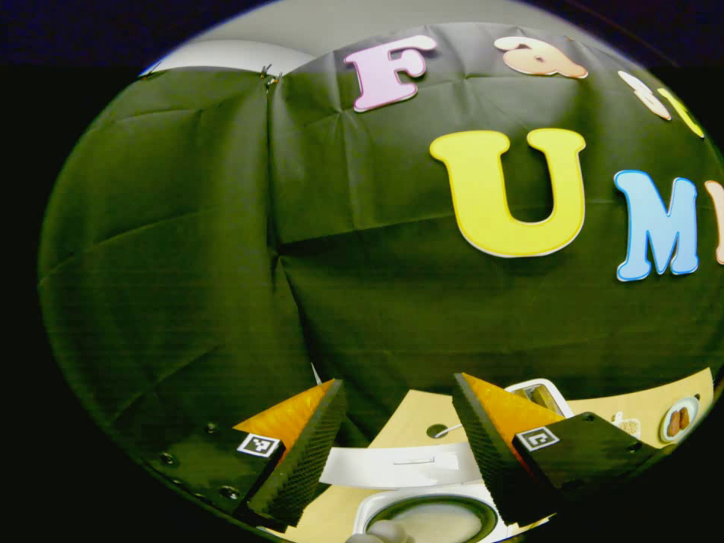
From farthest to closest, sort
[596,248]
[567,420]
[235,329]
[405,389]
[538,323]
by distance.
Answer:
[405,389]
[235,329]
[538,323]
[596,248]
[567,420]

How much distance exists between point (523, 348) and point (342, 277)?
21.79 inches

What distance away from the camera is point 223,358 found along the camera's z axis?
569 mm

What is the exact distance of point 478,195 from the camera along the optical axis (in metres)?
0.457

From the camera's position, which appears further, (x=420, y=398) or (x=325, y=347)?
(x=325, y=347)

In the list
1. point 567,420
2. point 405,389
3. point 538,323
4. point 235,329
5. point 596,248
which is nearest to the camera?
point 567,420

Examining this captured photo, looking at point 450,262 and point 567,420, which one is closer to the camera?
point 567,420

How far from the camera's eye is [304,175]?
662 millimetres

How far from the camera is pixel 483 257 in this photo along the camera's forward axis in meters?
0.495

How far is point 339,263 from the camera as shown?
666mm

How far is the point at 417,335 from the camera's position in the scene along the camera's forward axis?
0.624 m

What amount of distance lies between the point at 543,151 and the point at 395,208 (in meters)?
0.391

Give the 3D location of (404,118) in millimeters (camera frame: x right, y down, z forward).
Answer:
(91, -434, 482)

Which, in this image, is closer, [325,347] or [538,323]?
[538,323]

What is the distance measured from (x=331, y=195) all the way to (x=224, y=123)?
0.497 meters

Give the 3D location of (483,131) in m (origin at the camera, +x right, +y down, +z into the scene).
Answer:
(0.256, -0.359, 0.401)

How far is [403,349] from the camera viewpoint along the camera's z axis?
65.8 centimetres

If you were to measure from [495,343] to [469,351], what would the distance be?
7.7 centimetres

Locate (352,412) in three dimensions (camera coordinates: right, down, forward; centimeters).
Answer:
(-6.2, 68.3, 86.7)

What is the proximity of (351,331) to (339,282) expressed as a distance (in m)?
0.178

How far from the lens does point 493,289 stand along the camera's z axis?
0.503 m

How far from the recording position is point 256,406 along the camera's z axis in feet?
2.006

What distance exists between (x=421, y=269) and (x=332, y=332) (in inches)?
14.71
